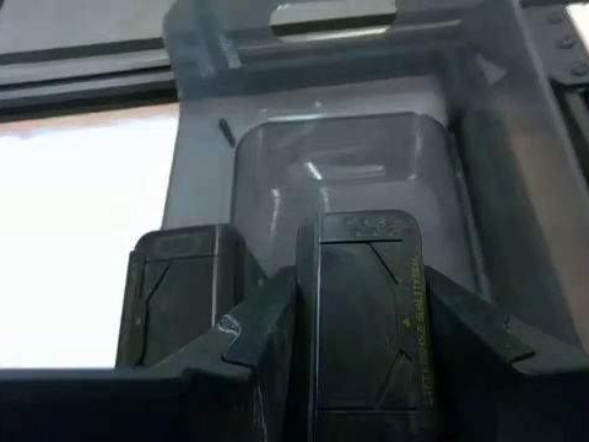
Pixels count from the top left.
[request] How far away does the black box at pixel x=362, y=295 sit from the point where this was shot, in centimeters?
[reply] 8.9 centimeters
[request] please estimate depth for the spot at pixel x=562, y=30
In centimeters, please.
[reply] 21.5 centimeters
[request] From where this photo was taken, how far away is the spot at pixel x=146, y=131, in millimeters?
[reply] 255 millimeters
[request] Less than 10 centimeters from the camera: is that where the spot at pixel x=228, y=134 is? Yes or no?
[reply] no
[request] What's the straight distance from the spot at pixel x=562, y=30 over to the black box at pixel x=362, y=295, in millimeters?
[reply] 225 millimeters
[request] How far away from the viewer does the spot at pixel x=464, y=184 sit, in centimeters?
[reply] 19.7 centimeters
